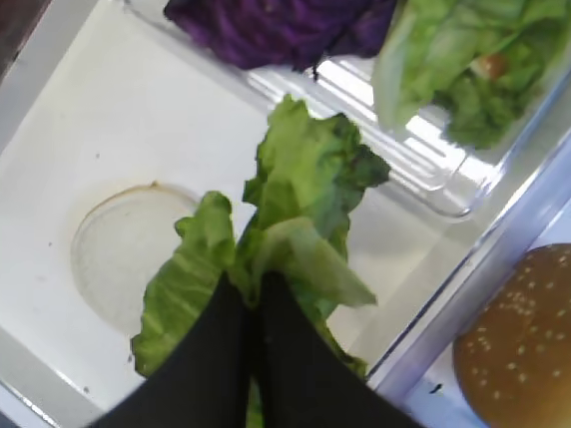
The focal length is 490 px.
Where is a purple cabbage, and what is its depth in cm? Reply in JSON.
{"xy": [264, 7], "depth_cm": 23.5}
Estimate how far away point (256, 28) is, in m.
0.245
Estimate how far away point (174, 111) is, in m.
0.282
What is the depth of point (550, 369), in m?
0.182
